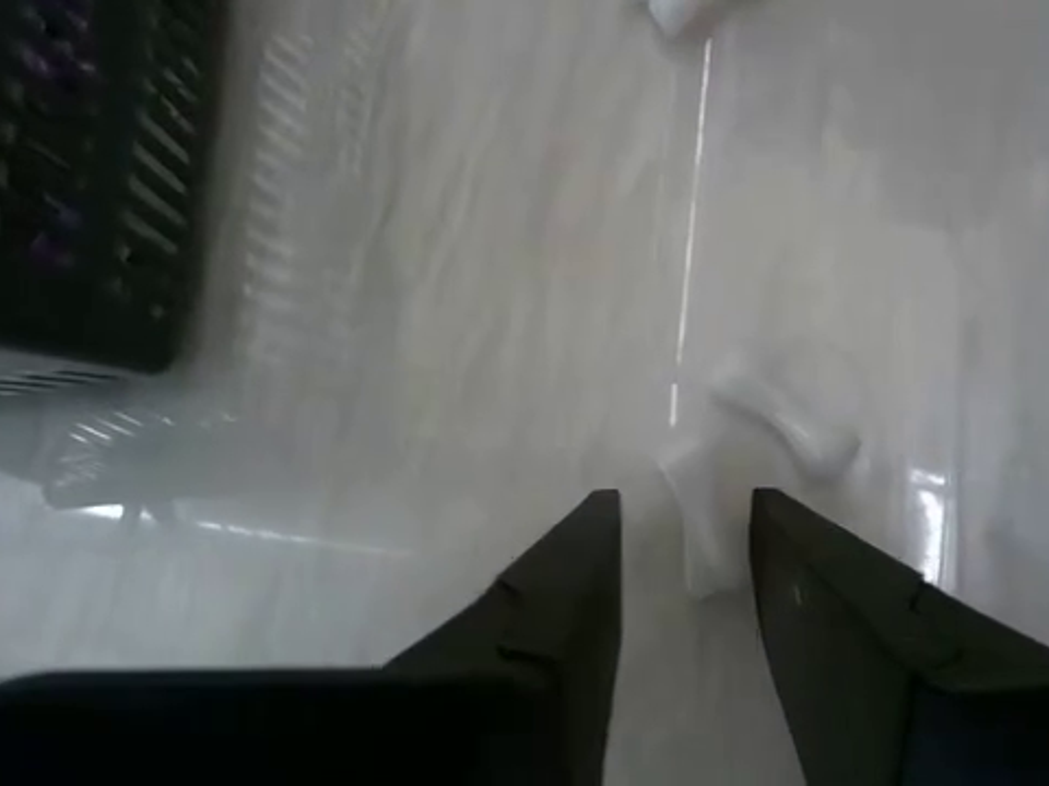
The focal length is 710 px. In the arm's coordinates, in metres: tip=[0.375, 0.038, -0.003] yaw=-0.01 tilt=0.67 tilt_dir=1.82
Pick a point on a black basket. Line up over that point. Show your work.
Black basket: at (73, 79)
Going straight down, the gripper lands at: (690, 523)
Gap right in the picture ~ -0.091 m
Gap up in the picture ~ 0.067 m
Picture right, in the arm's axes = (cos(yaw), sin(yaw)) = (cos(-0.01), sin(-0.01)) = (1.000, -0.010)
Picture up, in the arm's axes = (-sin(yaw), cos(yaw)) = (0.010, 1.000)
Move = gap right * picture right + gap up * picture up = -0.091 * (1.000, -0.010) + 0.067 * (0.010, 1.000) = (-0.090, 0.068) m
New position = tip + move = (0.375, 0.038) + (-0.090, 0.068) = (0.285, 0.106) m
Distance to move = sqrt((-0.090)**2 + 0.068**2) = 0.113 m
Lined up to begin with (within 0.02 m)? 0.113 >= 0.02, so no
